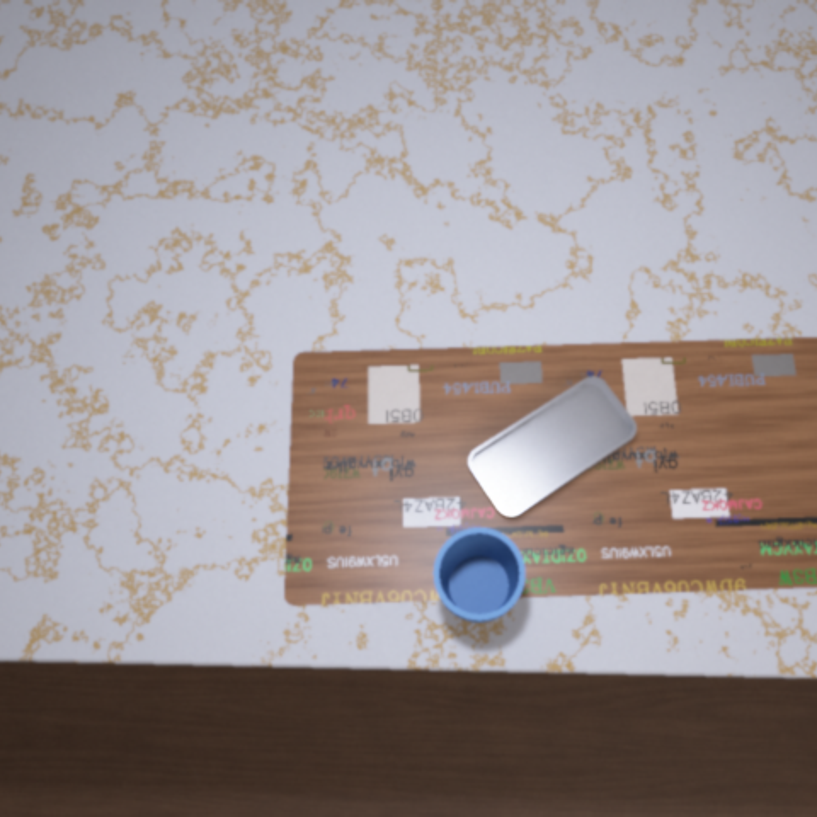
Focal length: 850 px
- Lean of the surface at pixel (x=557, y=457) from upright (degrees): 90
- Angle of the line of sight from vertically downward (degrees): 19
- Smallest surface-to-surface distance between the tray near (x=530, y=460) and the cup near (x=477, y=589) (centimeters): 3.1
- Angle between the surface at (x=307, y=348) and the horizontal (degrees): 2
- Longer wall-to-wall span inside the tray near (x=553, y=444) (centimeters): 14.1
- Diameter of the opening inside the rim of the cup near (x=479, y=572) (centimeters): 6.1
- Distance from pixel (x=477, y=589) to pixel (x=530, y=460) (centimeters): 12.3
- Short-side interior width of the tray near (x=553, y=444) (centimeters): 6.3
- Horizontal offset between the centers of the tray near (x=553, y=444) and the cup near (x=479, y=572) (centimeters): 13.8
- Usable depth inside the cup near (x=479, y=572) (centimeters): 7.8
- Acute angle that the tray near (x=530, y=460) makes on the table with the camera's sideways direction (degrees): 32
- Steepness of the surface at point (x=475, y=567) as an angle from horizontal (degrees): 1
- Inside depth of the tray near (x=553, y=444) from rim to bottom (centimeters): 1.4
